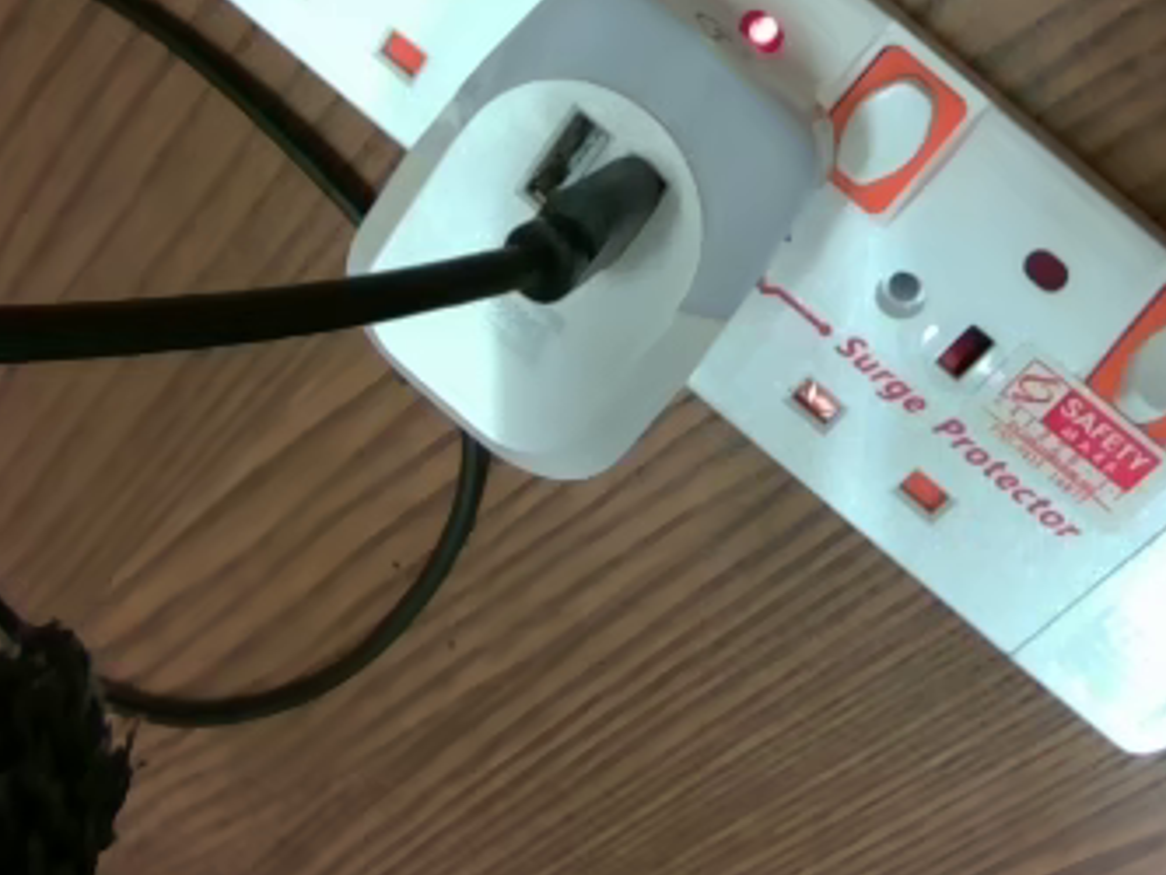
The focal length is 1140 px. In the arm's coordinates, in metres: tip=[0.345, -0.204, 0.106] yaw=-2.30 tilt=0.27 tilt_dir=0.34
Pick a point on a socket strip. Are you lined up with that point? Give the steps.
Socket strip: at (985, 358)
Going straight down, the gripper lands at: (825, 341)
Gap right in the image ≈ 0.025 m
Gap up in the image ≈ -0.001 m
Image right, in the arm's axes = (cos(yaw), sin(yaw)) = (cos(-2.30), sin(-2.30)) = (-0.666, -0.746)
Image up, in the arm's axes = (-sin(yaw), cos(yaw)) = (0.746, -0.666)
Move = gap right × image right + gap up × image up = 0.025 × (-0.666, -0.746) + (-0.001) × (0.746, -0.666) = (-0.017, -0.018) m
New position = tip + move = (0.345, -0.204) + (-0.017, -0.018) = (0.328, -0.222) m
Length of the move = √((-0.017)² + (-0.018)²) = 0.025 m
Lined up (within 0.02 m)? 0.025 ≥ 0.02, so no
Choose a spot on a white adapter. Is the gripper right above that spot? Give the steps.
White adapter: at (604, 85)
Going straight down, the gripper lands at: (825, 341)
Gap right in the image ≈ -0.025 m
Gap up in the image ≈ 0.042 m
Image right, in the arm's axes = (cos(yaw), sin(yaw)) = (cos(-2.30), sin(-2.30)) = (-0.666, -0.746)
Image up, in the arm's axes = (-sin(yaw), cos(yaw)) = (0.746, -0.666)
Move = gap right × image right + gap up × image up = -0.025 × (-0.666, -0.746) + 0.042 × (0.746, -0.666) = (0.048, -0.009) m
New position = tip + move = (0.345, -0.204) + (0.048, -0.009) = (0.393, -0.213) m
Length of the move = √(0.048² + (-0.009)²) = 0.049 m
Lined up (within 0.02 m)? 0.049 ≥ 0.02, so no
